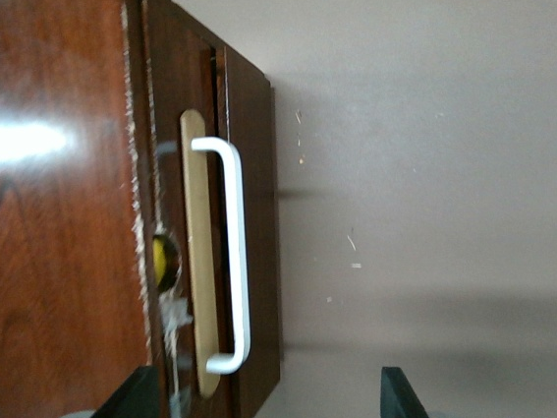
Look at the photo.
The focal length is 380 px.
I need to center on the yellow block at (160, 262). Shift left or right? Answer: left
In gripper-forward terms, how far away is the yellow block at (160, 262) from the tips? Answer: 0.071 meters
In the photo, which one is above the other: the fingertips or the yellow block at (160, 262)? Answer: the yellow block at (160, 262)
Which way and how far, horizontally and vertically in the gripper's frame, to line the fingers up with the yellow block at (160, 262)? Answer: left: 0.071 meters / up: 0.037 meters
